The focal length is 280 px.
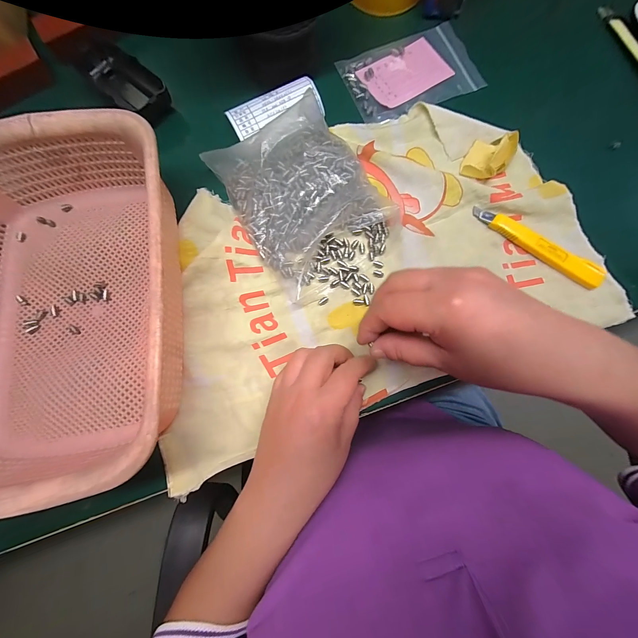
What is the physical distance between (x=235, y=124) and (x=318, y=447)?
33.5 centimetres

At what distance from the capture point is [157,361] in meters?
0.183

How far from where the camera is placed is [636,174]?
14.63 inches

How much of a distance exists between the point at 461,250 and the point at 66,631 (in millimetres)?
2107

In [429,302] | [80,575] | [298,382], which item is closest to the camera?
[429,302]

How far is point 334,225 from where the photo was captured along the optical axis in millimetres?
288

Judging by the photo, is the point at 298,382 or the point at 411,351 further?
the point at 298,382

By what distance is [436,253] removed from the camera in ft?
0.927

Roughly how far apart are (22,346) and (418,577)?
383 millimetres

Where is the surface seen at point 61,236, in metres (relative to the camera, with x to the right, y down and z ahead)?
(-0.265, -0.085, 0.284)

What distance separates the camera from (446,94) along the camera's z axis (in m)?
0.326

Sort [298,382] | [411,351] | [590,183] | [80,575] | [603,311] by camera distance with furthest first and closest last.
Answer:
[80,575] → [590,183] → [603,311] → [298,382] → [411,351]

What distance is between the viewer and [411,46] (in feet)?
1.111

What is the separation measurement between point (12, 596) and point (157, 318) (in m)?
1.720

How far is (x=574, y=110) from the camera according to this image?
41.9cm

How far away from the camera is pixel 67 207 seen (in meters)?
0.291

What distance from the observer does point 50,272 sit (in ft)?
0.914

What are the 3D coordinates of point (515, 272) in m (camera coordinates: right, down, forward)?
(0.195, -0.046, 0.273)

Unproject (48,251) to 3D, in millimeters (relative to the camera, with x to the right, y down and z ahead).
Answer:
(-278, -70, 283)

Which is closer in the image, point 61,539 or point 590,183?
point 590,183

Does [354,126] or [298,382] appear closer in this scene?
[298,382]

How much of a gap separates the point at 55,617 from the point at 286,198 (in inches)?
78.72

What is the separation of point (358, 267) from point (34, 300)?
1.068 feet
